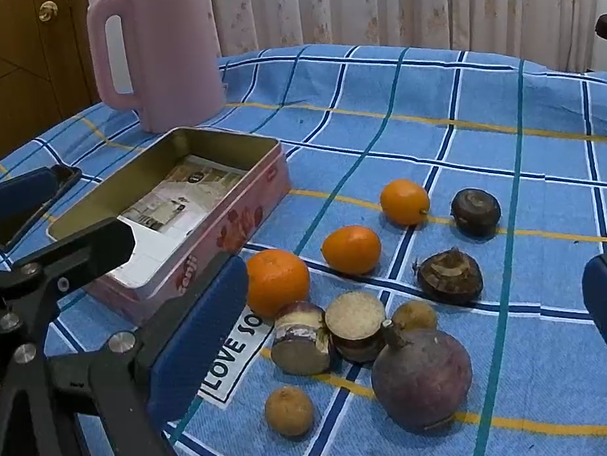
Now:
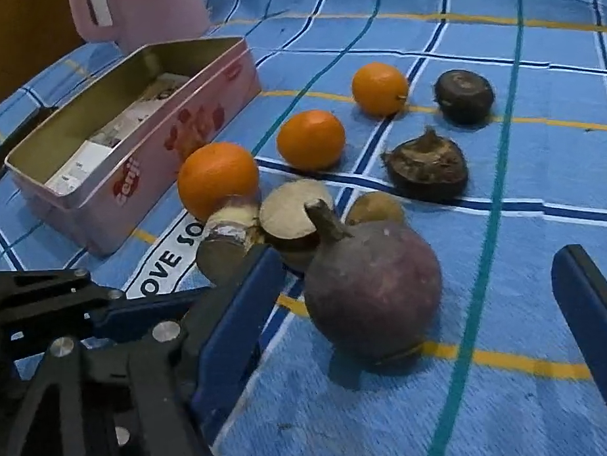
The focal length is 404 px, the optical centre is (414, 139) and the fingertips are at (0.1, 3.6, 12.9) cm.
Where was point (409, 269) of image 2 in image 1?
[454, 367]
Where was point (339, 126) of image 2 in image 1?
[377, 240]
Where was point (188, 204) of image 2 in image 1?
[255, 304]
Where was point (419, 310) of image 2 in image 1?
[460, 394]
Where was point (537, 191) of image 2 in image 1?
[535, 296]
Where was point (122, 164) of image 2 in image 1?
[183, 261]
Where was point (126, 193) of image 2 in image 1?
[185, 285]
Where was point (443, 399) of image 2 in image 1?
[472, 451]
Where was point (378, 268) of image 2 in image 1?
[434, 367]
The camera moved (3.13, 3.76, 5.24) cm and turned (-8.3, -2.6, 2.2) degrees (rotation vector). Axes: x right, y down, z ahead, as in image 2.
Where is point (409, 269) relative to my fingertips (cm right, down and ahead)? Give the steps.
In image 1: (454, 367)
Lens distortion: too large to triangulate
Estimated depth ~ 12.5 cm
Right of the camera ~ -0.2 cm
Down from the camera ~ 4.2 cm
From the fingertips = (right, down, depth) - fingertips = (-0.2, 4.2, 12.5) - (0.1, 3.6, 12.9) = (-0.3, 0.6, -0.4) cm
Between the fingers? yes
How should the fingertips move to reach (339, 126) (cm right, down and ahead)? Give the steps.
In image 1: (377, 240)
Lens distortion: small
With the camera's turn undone = (377, 240) rotated by (8.3, 2.6, -2.2) degrees = (399, 180)
Parallax in x = 399 - 339 = 60 px
Pixels from centre = 399 - 414 = -15 px
Depth = (focal length * move right - pixels from centre * move ahead) / parallax = (404 * 3.13 - (-15) * 5.24) / 60 = (1264.52 - (-78.6)) / 60 = 1343.12 / 60 = 22.4 cm
Right of the camera = (x - centre x) * depth / focal length = (339 - 414) * 22.4 / 404 = -4.2 cm
Down from the camera = (y - centre y) * depth / focal length = (126 - 139) * 22.4 / 404 = -0.7 cm
From the fingertips = (right, down, depth) - fingertips = (-4.2, -0.7, 22.4) - (0.1, 3.6, 12.9) = (-4.3, -4.3, 9.5) cm
Between the fingers? no
